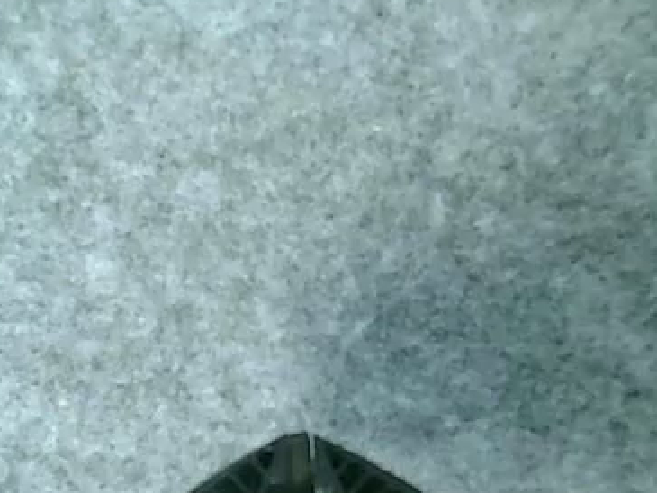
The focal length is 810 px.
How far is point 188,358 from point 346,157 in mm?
42

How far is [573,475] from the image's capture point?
127 millimetres

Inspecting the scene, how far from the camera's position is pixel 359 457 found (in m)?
0.120

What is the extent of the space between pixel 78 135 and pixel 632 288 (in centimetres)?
8.8

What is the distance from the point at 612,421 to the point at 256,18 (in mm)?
82

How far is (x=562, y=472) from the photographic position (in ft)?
0.416

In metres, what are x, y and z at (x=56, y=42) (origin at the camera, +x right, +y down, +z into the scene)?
(-0.041, -0.031, 0.128)

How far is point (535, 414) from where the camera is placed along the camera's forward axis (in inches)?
4.96

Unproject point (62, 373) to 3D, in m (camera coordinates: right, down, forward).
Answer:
(-0.044, 0.021, 0.135)

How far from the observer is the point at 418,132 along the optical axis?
12.3 centimetres

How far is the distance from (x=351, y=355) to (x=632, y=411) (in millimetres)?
45

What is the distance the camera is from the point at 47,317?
0.441ft

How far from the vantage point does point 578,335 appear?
0.406ft

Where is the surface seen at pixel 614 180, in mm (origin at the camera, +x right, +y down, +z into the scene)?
(42, -10, 120)

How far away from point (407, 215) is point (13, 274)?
0.064 metres

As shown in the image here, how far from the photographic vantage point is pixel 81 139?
13.0 cm

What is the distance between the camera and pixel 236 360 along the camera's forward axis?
0.431 feet

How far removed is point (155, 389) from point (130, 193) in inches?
1.26
